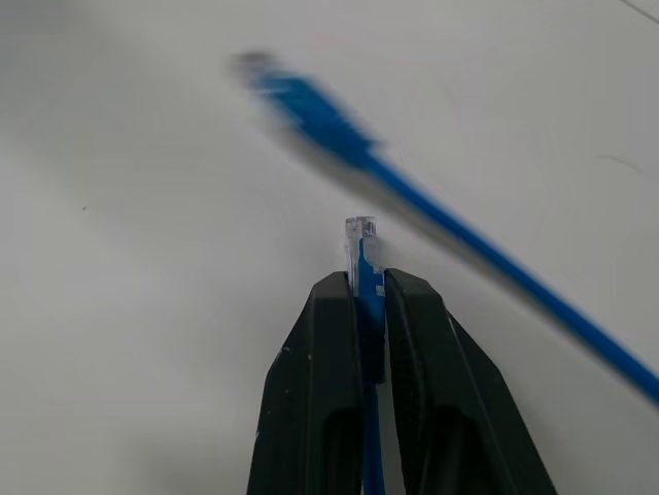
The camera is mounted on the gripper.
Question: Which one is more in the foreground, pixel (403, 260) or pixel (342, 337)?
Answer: Pixel (342, 337).

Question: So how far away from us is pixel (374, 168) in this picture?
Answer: Approx. 11.2 cm.

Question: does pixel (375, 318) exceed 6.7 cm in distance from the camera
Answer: Yes.

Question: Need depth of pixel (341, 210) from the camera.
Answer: Approx. 11.1 cm.

